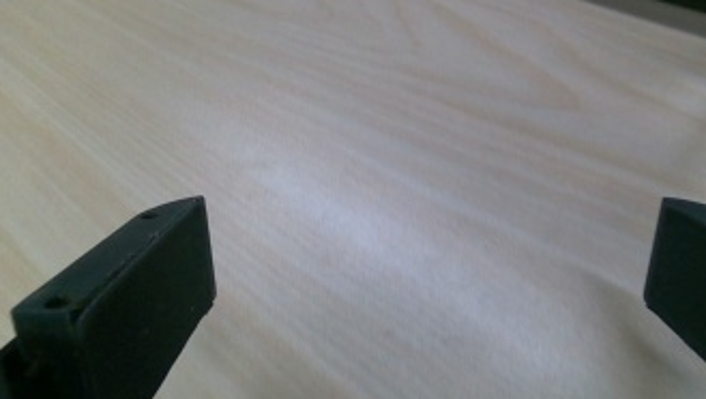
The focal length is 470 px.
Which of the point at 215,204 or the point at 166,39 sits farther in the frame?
the point at 166,39

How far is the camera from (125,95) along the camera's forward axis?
175 mm

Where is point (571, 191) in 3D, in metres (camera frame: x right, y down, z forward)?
(0.059, -0.002, 0.122)

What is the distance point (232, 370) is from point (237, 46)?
4.65 inches

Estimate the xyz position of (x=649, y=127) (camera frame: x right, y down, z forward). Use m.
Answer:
(0.085, -0.021, 0.127)

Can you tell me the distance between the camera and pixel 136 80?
7.01 inches

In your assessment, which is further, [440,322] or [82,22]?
[82,22]

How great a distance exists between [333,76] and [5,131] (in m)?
0.12

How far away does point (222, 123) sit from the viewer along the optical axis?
0.520ft

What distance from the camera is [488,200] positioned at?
0.12m

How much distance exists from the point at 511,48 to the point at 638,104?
0.143 feet

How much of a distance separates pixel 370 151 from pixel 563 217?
2.28 inches

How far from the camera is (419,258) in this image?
0.12m

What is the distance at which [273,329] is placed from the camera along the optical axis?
0.12 metres

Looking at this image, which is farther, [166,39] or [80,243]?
[166,39]

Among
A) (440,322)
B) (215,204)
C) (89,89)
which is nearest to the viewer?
(440,322)

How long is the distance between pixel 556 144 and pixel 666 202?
0.169 ft

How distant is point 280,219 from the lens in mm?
135

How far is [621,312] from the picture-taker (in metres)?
0.10

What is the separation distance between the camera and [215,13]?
191 millimetres

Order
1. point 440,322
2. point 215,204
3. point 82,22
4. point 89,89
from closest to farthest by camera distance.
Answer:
point 440,322 < point 215,204 < point 89,89 < point 82,22

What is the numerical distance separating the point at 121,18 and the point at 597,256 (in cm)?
20.4

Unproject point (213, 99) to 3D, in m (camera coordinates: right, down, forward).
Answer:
(-0.048, -0.035, 0.165)
